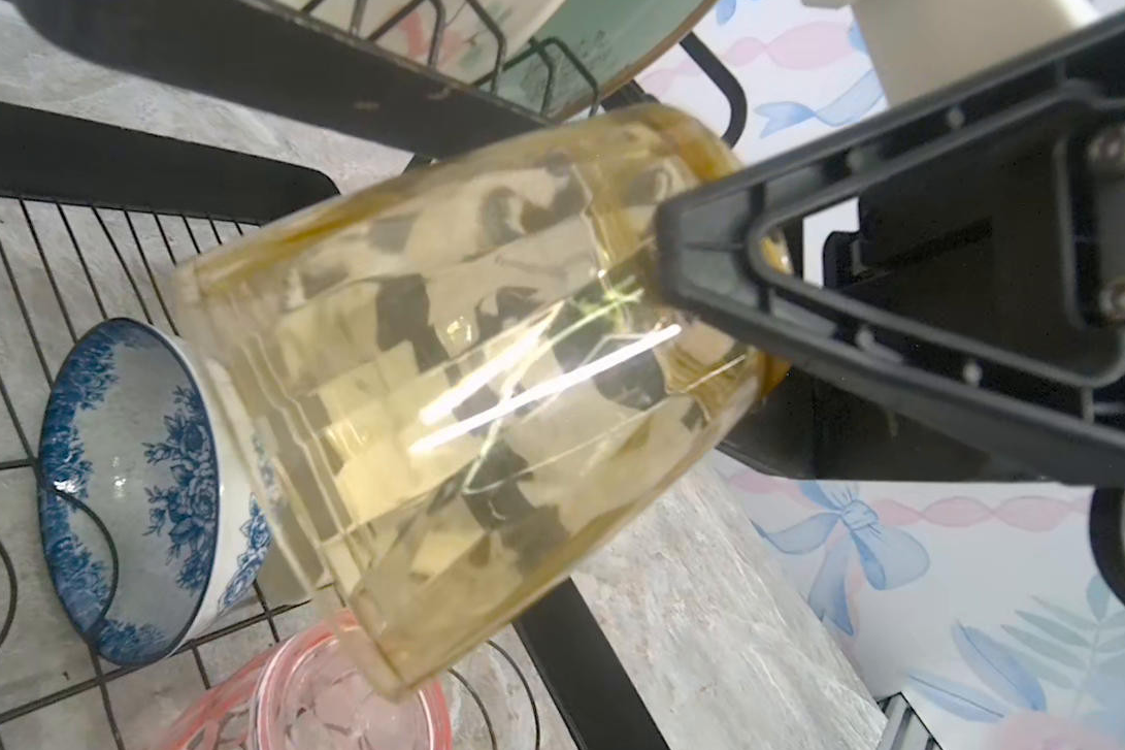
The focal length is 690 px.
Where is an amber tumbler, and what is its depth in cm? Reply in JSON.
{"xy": [465, 408], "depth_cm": 10.6}
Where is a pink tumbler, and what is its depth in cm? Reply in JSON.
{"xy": [346, 732], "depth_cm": 20.3}
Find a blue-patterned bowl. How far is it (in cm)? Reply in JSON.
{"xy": [130, 495], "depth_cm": 29.7}
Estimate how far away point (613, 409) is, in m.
0.11
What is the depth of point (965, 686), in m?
0.65
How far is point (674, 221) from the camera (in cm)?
10.4
